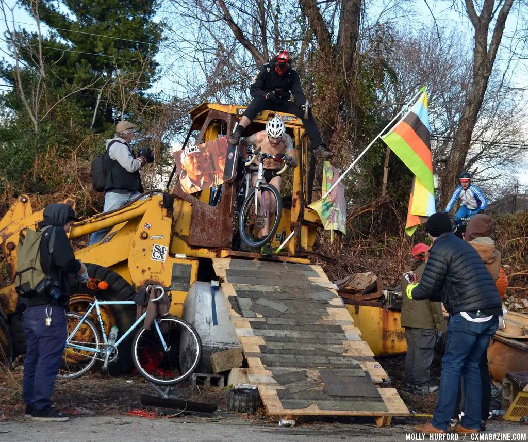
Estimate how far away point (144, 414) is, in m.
6.223
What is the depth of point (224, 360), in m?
7.504
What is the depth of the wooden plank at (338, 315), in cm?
768.8
